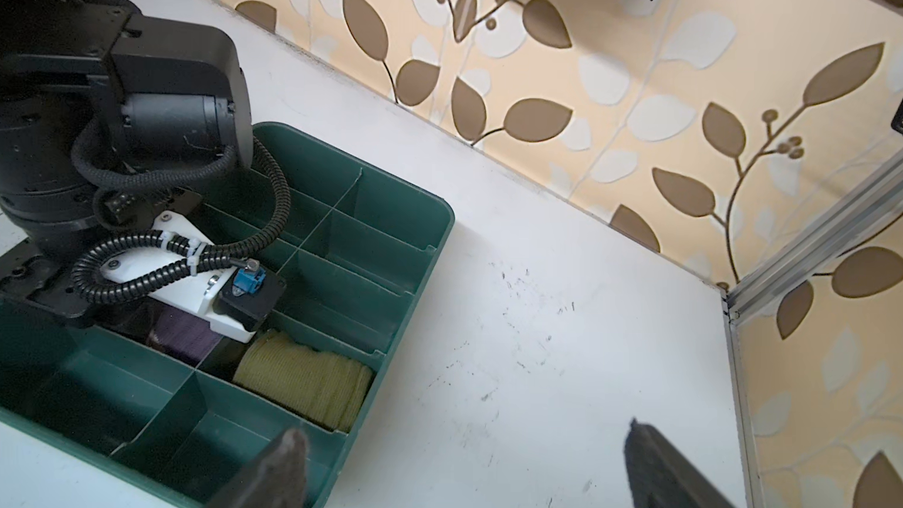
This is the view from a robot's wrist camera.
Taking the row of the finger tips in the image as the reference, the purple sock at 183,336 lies above it.
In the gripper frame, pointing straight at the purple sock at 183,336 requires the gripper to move down.
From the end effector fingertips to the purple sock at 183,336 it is 27.5 cm.
